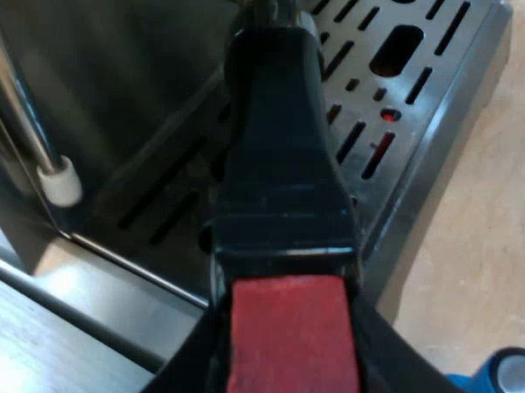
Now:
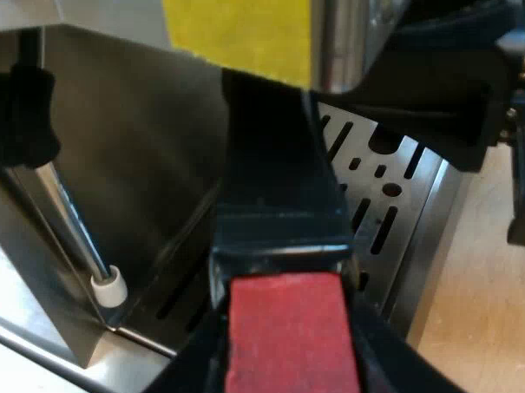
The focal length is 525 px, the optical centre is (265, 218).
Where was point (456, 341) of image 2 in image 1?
[444, 283]
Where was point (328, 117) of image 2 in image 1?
[328, 36]
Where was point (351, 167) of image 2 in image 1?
[347, 88]
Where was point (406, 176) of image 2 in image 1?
[408, 101]
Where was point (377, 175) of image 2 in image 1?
[375, 98]
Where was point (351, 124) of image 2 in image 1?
[351, 43]
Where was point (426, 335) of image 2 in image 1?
[412, 277]
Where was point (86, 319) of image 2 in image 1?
[34, 219]
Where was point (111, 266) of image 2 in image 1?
[62, 156]
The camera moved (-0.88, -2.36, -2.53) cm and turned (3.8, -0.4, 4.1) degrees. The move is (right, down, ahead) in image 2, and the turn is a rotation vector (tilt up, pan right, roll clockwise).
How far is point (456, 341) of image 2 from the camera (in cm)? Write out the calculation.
Same point in image 1: (444, 283)
Lens distortion: small
Without the rotation = (444, 283) rotated by (-3.8, 0.4, -4.1) degrees = (455, 306)
Shift in y = 306 - 341 = -35 px
Pixels from centre = 306 - 218 = 88 px
Depth = (focal length * move down - pixels from centre * move ahead) / shift = (525 * (-2.36) - 88 * (-2.53)) / (-35) = (-1239 - (-222.64)) / (-35) = -1016.36 / (-35) = 29.0 cm
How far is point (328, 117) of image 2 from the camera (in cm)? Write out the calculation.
Same point in image 1: (328, 36)
Lens distortion: small
Without the rotation = (328, 36) rotated by (-3.8, 0.4, -4.1) degrees = (319, 70)
Shift in y = 70 - 117 = -47 px
Pixels from centre = 70 - 218 = -148 px
Depth = (focal length * move down - pixels from centre * move ahead) / shift = (525 * (-2.36) - (-148) * (-2.53)) / (-47) = (-1239 - 374.44) / (-47) = -1613.44 / (-47) = 34.3 cm
